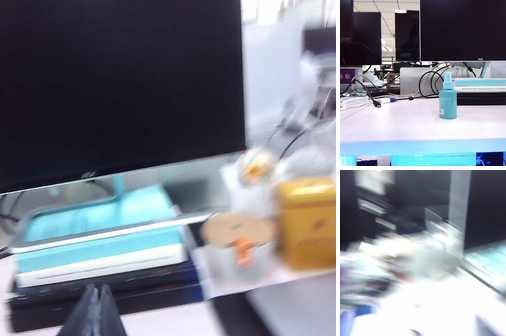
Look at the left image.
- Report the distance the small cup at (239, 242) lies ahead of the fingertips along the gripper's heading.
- That'd be 0.268 meters.
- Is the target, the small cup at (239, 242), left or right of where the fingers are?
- Looks like right.
